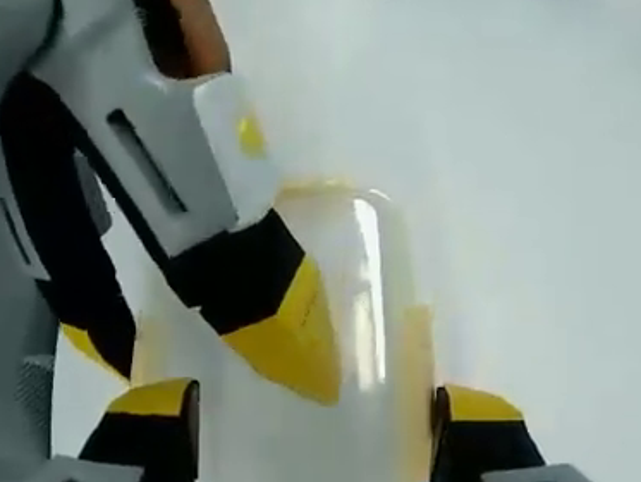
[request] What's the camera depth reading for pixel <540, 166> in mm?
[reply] 224
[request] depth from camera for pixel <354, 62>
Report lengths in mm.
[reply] 298
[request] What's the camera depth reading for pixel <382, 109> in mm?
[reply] 267
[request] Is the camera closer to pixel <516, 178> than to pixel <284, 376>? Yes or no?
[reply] no
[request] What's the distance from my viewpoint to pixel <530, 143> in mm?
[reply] 233
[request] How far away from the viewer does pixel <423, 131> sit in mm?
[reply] 253
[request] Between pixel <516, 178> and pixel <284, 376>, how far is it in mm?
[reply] 208
